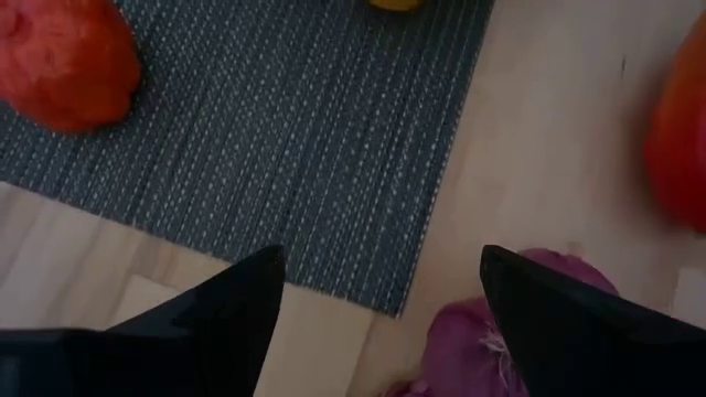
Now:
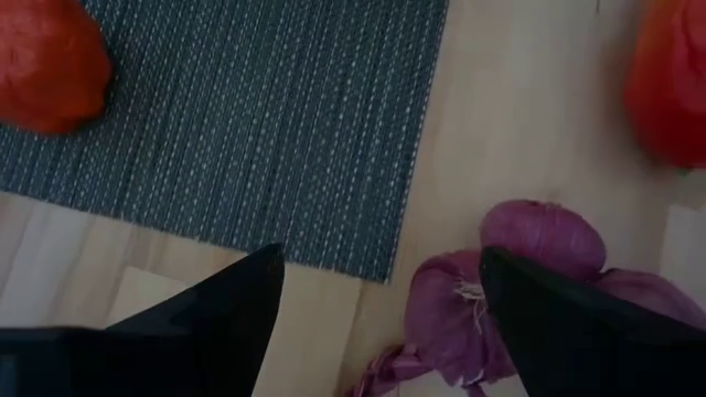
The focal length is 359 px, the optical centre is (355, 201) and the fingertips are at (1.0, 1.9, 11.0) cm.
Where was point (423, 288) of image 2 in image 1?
[443, 332]
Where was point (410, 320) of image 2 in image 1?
[431, 364]
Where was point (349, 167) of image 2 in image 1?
[370, 197]
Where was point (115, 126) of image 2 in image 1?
[136, 131]
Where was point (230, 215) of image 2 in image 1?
[245, 233]
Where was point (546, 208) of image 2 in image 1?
[567, 260]
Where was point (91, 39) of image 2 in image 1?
[122, 43]
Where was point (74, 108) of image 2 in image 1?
[99, 111]
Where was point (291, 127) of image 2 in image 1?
[316, 151]
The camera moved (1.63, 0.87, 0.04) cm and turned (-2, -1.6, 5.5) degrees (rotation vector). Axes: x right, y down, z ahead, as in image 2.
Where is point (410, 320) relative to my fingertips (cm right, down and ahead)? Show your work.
Match in image 1: (431, 364)
Lens distortion: small
With the camera's turn undone = (431, 364) rotated by (2, 1.6, -5.5) degrees = (455, 342)
Shift in x = 455 − 410 = 45 px
Pixels from centre = 455 − 355 = 100 px
Depth = (focal length × move right − pixels from centre × move ahead) ÷ shift = (359 × 1.63 − 100 × 0.04) ÷ 45 = (585.17 − 4) ÷ 45 = 581.17 ÷ 45 = 12.9 cm
Right of the camera = (x − centre x) × depth ÷ focal length = (410 − 355) × 12.9 ÷ 359 = 2.0 cm
Down from the camera = (y − centre y) × depth ÷ focal length = (320 − 201) × 12.9 ÷ 359 = 4.3 cm
From the fingertips = (right, down, depth) − fingertips = (2.0, 4.3, 12.9) − (1.0, 1.9, 11.0) = (1.0, 2.4, 1.9) cm
Is that point where the fingertips would close? no
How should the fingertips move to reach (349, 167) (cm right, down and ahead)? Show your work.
Match in image 1: (370, 197)
Lens distortion: small
With the camera's turn undone = (370, 197) rotated by (2, 1.6, -5.5) degrees = (379, 183)
Shift in x = 379 − 349 = 30 px
Pixels from centre = 379 − 355 = 24 px
Depth = (focal length × move right − pixels from centre × move ahead) ÷ shift = (359 × 1.63 − 24 × 0.04) ÷ 30 = (585.17 − 0.96) ÷ 30 = 584.21 ÷ 30 = 19.5 cm
Right of the camera = (x − centre x) × depth ÷ focal length = (349 − 355) × 19.5 ÷ 359 = -0.3 cm
Down from the camera = (y − centre y) × depth ÷ focal length = (167 − 201) × 19.5 ÷ 359 = -1.8 cm
From the fingertips = (right, down, depth) − fingertips = (-0.3, -1.8, 19.5) − (1.0, 1.9, 11.0) = (-1.3, -3.7, 8.5) cm
Is that point where the fingertips would close? no
